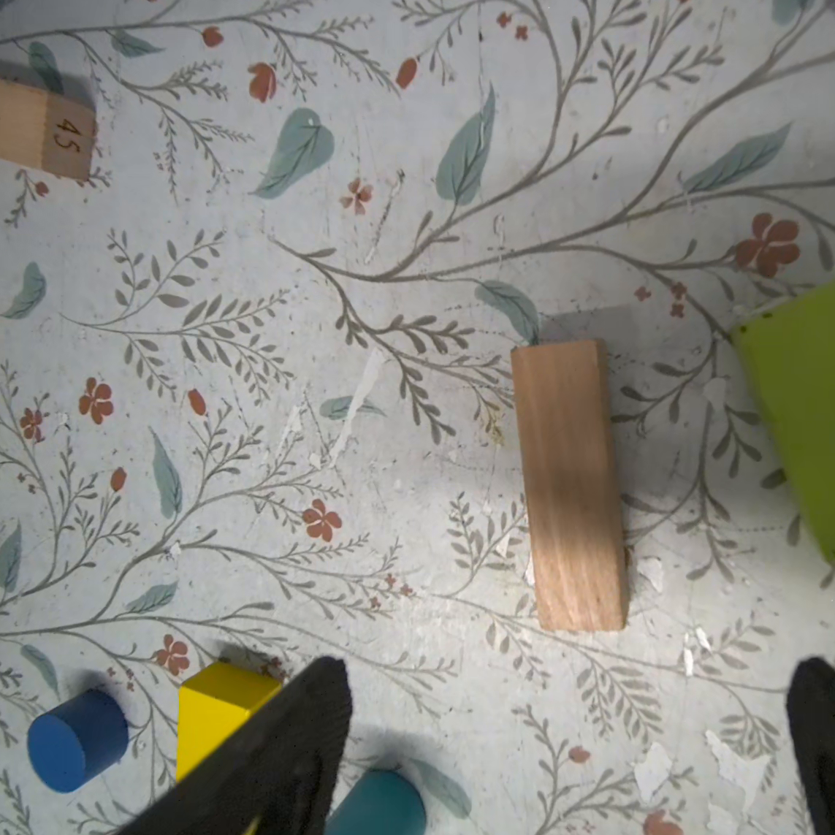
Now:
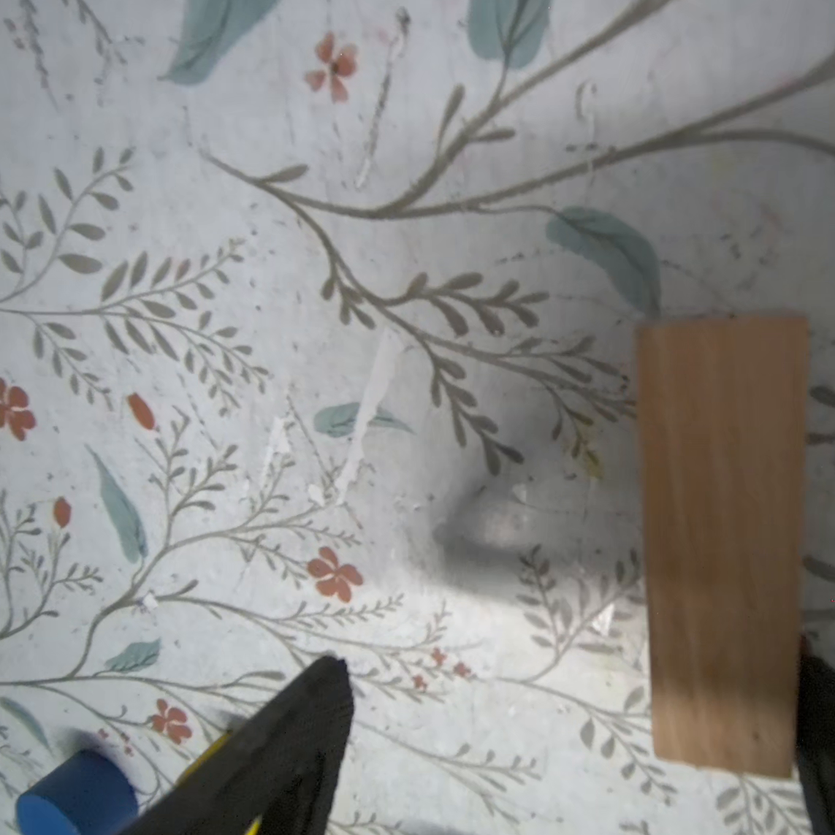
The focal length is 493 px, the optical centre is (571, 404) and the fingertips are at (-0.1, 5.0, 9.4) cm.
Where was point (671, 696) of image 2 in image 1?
[546, 577]
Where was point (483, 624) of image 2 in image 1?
[423, 553]
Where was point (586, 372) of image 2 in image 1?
[496, 377]
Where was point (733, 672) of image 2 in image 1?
[579, 555]
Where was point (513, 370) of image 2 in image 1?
[452, 375]
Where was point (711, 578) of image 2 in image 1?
[562, 493]
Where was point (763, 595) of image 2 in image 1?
[591, 502]
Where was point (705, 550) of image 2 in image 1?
[557, 476]
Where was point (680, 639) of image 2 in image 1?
[548, 536]
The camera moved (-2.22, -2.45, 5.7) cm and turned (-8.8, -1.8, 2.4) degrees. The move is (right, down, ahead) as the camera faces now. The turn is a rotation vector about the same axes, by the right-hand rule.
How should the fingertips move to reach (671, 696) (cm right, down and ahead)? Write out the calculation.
In image 1: (546, 577)
Lens distortion: small
With the camera's turn undone = (546, 577) rotated by (8.8, 1.8, -2.4) degrees = (568, 496)
Disparity in y = 496 - 696 = -200 px
Pixels from centre = 496 - 404 = 92 px
Depth = (focal length × move down - pixels from centre × move ahead) / disparity = (493 × (-2.45) - 92 × 5.7) / (-200) = (-1207.85 - 524.4) / (-200) = -1732.25 / (-200) = 8.7 cm
Right of the camera ≈ 1.8 cm
Down from the camera ≈ 4.8 cm
From the fingertips = (right, down, depth) - fingertips = (1.8, 4.8, 8.7) - (-0.1, 5.0, 9.4) = (1.9, -0.2, -0.7) cm
If I closed now, would that point be between the fingertips? yes
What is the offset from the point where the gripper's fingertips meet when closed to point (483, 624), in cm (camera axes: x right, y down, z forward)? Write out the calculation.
In image 1: (423, 553)
Lens distortion: small
With the camera's turn undone = (423, 553) rotated by (8.8, 1.8, -2.4) degrees = (449, 478)
Disparity in y = 478 - 624 = -146 px
Pixels from centre = 478 - 404 = 74 px
Depth = (focal length × move down - pixels from centre × move ahead) / disparity = (493 × (-2.45) - 74 × 5.7) / (-146) = (-1207.85 - 421.8) / (-146) = -1629.65 / (-146) = 11.2 cm
Right of the camera ≈ -2.0 cm
Down from the camera ≈ 4.7 cm
From the fingertips = (right, down, depth) - fingertips = (-2.0, 4.7, 11.2) - (-0.1, 5.0, 9.4) = (-1.9, -0.3, 1.8) cm
If I closed now, would that point be between the fingertips? no
